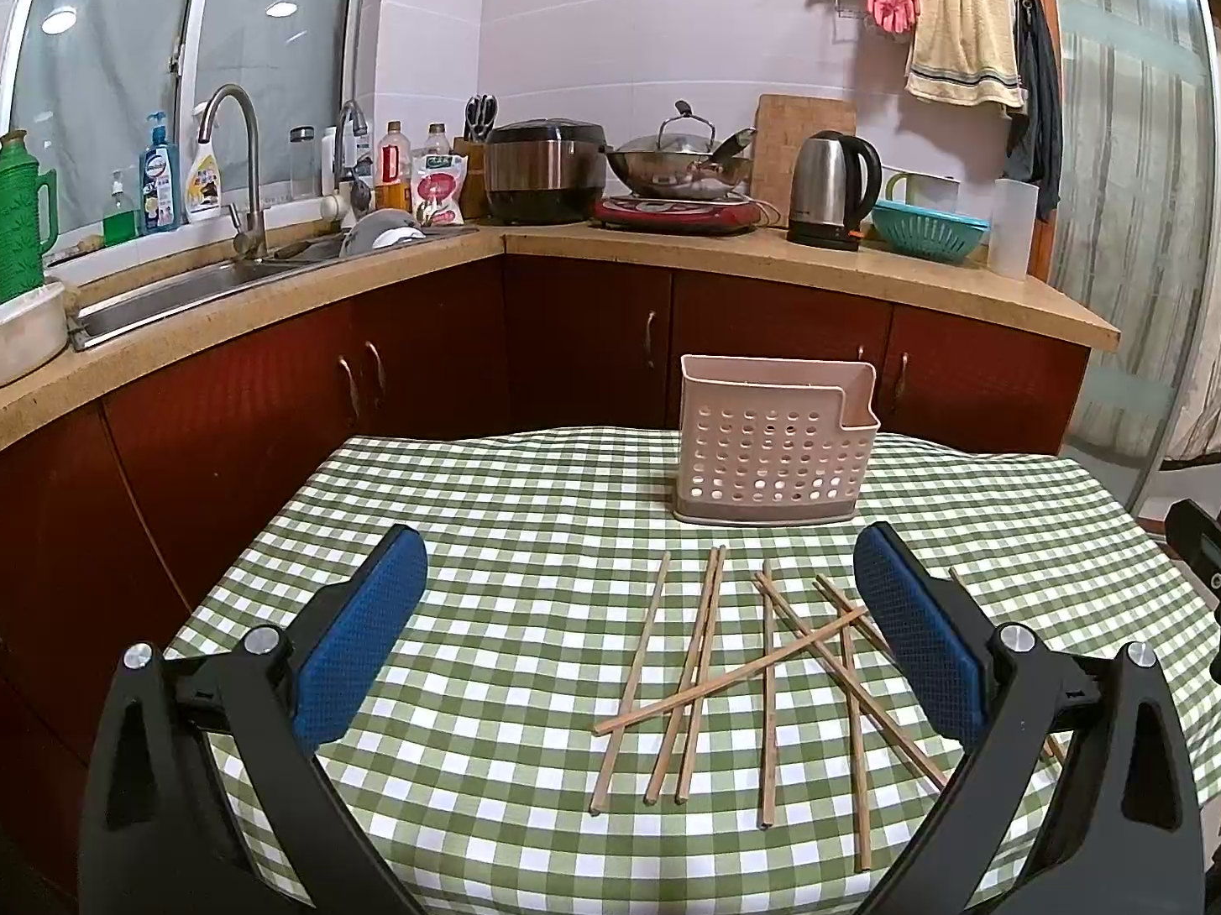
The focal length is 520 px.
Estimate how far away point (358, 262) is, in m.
0.687
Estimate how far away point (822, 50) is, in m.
1.061
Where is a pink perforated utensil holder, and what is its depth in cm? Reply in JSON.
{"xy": [778, 436], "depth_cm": 43.0}
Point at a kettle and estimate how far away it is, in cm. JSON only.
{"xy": [830, 197], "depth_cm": 88.8}
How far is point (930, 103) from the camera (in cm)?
99.9
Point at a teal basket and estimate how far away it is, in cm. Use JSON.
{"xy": [933, 235], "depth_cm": 89.7}
